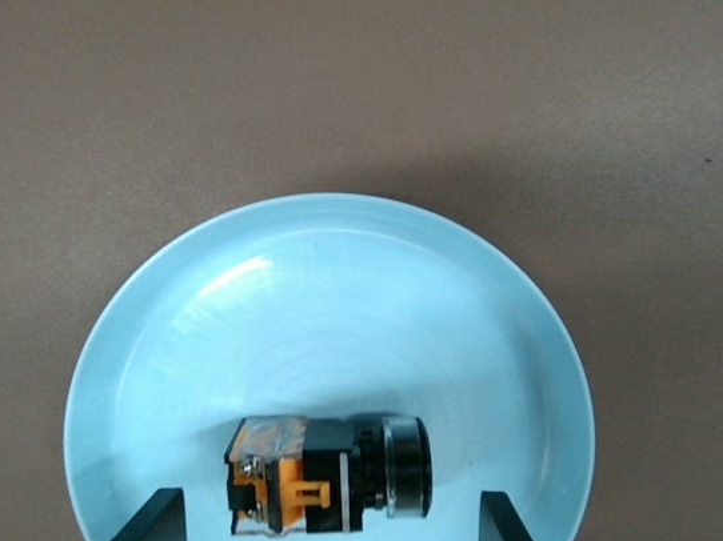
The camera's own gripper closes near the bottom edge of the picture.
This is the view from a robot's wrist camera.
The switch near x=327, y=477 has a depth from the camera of sixteen centimetres.
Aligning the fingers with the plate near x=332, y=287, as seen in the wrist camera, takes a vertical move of seven centimetres up.
